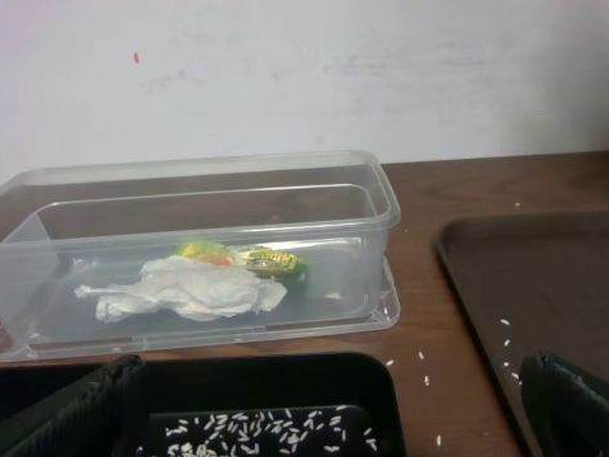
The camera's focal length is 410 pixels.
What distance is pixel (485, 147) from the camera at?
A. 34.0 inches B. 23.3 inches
B.
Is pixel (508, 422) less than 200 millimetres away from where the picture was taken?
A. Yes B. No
B.
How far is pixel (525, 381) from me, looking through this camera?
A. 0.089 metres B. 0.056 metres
A.
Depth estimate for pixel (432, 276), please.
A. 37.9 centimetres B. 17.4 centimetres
A.
